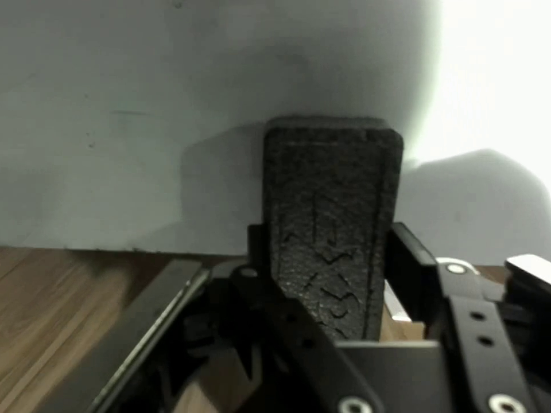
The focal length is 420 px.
What's the distance from my viewpoint to pixel [43, 281] in inches? Leave out the unit. -> 28.3
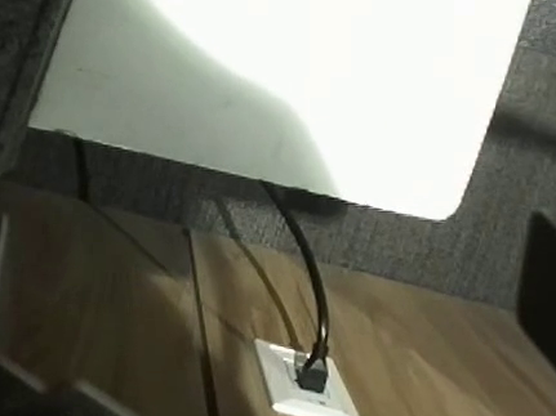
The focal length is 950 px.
What's the distance from my viewpoint to pixel [528, 286] in inches? Leave out the unit. -> 6.7
